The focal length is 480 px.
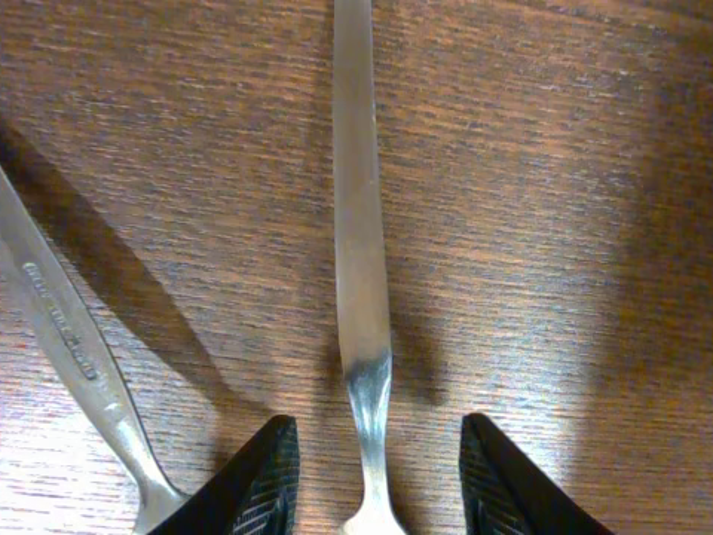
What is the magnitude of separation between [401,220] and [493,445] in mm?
43

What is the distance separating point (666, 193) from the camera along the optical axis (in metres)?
0.090

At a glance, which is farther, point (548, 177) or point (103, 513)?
point (103, 513)

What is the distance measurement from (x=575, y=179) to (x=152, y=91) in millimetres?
80

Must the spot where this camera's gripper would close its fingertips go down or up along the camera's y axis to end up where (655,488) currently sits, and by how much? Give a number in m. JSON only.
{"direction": "down", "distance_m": 0.018}

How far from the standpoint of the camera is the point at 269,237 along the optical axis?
9.5cm

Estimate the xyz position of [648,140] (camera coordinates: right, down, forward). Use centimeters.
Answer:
(5.5, -2.4, 8.7)

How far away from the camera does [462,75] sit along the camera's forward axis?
85 millimetres

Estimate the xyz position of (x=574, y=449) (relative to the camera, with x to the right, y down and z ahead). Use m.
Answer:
(0.049, 0.041, 0.106)

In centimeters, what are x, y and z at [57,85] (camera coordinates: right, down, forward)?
(-5.3, -3.2, 8.9)

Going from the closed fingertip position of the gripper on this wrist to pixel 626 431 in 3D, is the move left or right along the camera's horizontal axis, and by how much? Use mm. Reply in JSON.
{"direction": "right", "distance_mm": 56}

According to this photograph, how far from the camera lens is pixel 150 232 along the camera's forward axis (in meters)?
0.095

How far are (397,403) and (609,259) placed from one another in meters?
0.053

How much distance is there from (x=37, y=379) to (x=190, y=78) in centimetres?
7.1

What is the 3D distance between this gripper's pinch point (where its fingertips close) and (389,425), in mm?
11

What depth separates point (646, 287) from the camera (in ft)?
0.312

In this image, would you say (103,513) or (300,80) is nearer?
(300,80)

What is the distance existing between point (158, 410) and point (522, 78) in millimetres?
100

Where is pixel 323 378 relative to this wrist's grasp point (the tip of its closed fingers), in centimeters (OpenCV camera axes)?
(-1.1, -1.0, 0.8)

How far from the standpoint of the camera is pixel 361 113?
0.288 ft

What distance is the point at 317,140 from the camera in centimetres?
8.9

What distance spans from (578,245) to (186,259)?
77 mm

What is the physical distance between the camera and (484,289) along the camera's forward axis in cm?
9.6

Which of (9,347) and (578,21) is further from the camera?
(9,347)

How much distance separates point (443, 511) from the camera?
11.2 cm
